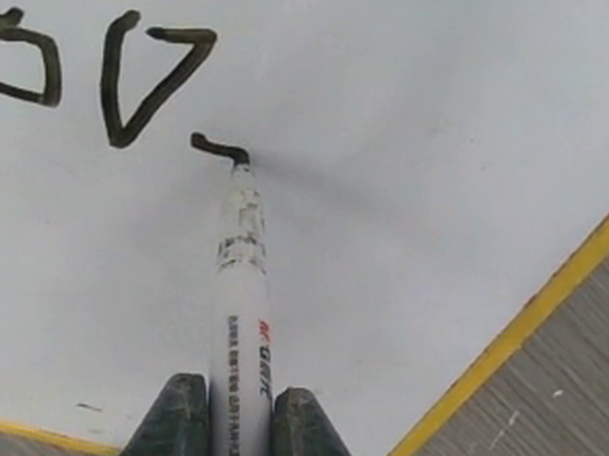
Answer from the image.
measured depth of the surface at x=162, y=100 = 17.1 cm
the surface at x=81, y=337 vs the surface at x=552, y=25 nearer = The surface at x=552, y=25
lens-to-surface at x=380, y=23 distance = 15.4 cm
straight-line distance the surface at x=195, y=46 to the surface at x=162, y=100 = 1.5 cm
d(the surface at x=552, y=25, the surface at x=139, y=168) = 8.5 cm
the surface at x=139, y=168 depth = 18.6 cm
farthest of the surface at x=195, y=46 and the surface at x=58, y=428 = The surface at x=58, y=428
